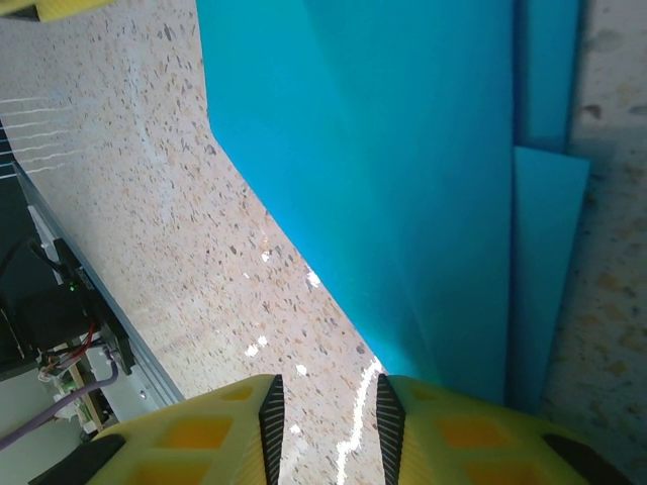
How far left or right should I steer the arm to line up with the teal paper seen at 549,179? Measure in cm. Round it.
right by 3

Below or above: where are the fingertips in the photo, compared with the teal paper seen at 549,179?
below

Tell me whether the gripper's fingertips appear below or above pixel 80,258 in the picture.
below

